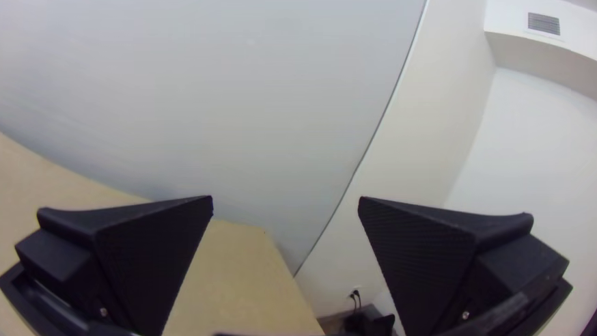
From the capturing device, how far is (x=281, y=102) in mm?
573

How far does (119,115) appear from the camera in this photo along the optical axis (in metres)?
0.403

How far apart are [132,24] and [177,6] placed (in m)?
0.109

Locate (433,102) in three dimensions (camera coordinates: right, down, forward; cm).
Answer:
(58.9, -26.8, 86.6)

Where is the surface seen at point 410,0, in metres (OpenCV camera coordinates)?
(0.418, -0.585, 0.610)

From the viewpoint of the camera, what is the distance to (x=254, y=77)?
1.688ft

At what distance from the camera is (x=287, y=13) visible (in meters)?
0.476

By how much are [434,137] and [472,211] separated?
698 millimetres

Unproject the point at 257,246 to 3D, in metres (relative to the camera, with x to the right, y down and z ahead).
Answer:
(-0.097, 0.191, 0.541)

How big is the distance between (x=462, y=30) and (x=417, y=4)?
0.441 meters

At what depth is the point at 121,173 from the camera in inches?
17.83

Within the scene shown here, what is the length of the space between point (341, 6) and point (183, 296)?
29.59 inches

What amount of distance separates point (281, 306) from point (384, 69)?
2.341ft

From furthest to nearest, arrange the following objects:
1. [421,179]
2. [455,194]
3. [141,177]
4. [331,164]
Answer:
[455,194]
[421,179]
[331,164]
[141,177]

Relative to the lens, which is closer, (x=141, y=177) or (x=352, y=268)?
(x=141, y=177)

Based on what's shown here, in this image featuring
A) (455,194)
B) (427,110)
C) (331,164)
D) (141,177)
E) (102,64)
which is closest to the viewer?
(102,64)

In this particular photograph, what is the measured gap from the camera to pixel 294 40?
0.516 m

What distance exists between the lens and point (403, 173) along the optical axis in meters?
0.947

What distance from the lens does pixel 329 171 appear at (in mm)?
740

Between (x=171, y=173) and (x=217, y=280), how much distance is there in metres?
0.286

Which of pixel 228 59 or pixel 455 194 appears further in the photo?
pixel 455 194

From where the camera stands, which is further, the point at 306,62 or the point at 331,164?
the point at 331,164

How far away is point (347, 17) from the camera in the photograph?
1.789ft
